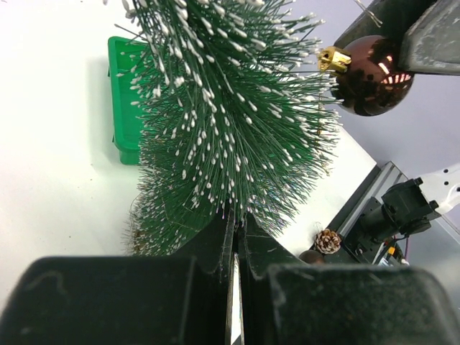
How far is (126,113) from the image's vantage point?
48.4 cm

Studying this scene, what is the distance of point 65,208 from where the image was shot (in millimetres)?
358

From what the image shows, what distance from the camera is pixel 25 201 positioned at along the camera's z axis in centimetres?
34.1

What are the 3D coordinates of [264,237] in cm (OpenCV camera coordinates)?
(1.0, 2.2, 9.4)

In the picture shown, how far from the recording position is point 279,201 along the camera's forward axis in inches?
5.78

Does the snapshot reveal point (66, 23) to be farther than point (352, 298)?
Yes

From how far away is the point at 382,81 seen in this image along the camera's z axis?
0.118 metres

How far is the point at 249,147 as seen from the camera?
0.423 ft

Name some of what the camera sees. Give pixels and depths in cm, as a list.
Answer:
- bristles (230, 108): 12.3 cm
- bauble (370, 75): 11.8 cm

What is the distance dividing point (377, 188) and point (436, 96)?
0.264m

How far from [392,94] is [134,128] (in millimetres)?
427

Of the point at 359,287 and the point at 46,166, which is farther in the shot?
the point at 46,166

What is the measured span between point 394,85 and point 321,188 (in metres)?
0.518

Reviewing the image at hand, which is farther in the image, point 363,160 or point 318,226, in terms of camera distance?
point 363,160

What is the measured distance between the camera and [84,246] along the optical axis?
344mm

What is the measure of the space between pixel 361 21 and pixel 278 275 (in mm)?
154

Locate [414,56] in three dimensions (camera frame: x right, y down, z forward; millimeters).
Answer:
(73, -47, 112)

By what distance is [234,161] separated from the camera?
13.0cm
